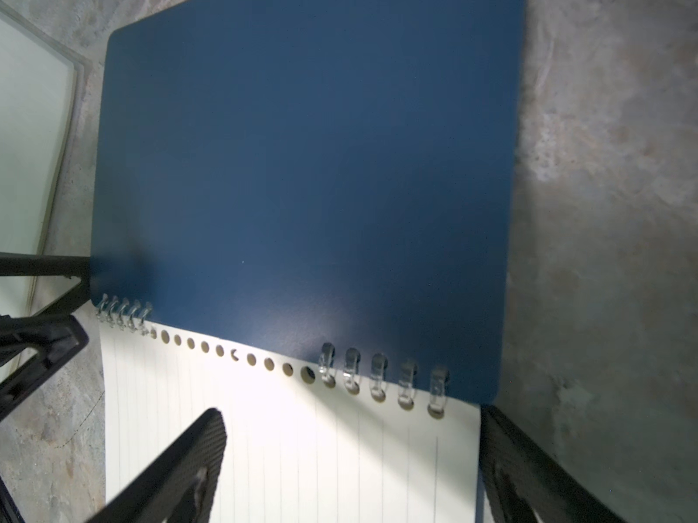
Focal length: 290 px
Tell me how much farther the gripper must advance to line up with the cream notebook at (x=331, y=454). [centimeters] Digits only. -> 0.9
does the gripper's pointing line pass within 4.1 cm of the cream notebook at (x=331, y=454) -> yes
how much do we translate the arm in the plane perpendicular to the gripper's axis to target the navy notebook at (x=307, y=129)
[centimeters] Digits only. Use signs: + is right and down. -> -1.3, -7.9
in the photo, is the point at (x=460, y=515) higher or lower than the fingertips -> lower
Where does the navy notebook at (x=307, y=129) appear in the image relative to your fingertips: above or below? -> above
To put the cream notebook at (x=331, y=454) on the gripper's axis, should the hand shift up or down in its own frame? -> down
